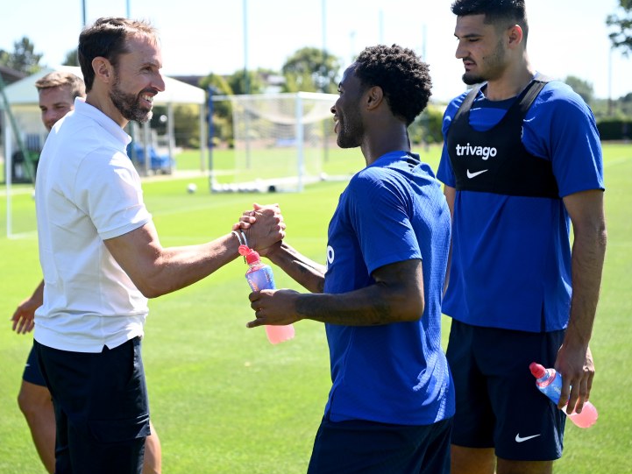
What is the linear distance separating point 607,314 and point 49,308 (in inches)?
262

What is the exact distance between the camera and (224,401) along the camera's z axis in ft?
20.8

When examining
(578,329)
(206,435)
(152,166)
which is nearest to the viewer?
(578,329)

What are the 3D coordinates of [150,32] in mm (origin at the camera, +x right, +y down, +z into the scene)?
(-682, -841, 3625)

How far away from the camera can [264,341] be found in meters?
8.12

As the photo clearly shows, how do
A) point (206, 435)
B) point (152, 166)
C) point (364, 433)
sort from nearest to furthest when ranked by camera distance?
point (364, 433) → point (206, 435) → point (152, 166)

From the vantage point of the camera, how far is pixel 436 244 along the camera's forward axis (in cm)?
297

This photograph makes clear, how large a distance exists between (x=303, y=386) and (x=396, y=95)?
4035mm

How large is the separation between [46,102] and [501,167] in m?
2.67

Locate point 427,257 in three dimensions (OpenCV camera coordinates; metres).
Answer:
(0.36, 0.07, 2.91)

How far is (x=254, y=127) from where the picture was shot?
29648 mm

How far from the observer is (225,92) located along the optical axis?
216ft

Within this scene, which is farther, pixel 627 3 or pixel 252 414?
pixel 627 3

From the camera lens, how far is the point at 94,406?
11.1 ft

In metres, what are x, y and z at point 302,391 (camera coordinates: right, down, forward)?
(-0.10, 1.15, 6.55)

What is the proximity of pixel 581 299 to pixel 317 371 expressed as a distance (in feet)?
12.9

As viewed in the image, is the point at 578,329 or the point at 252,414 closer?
the point at 578,329

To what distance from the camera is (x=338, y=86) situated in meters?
3.18

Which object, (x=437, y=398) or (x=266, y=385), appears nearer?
(x=437, y=398)

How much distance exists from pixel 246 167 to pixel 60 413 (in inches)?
1019

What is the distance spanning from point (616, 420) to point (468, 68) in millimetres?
3180

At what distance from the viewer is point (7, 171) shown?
1768cm

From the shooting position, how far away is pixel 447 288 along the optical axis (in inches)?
157
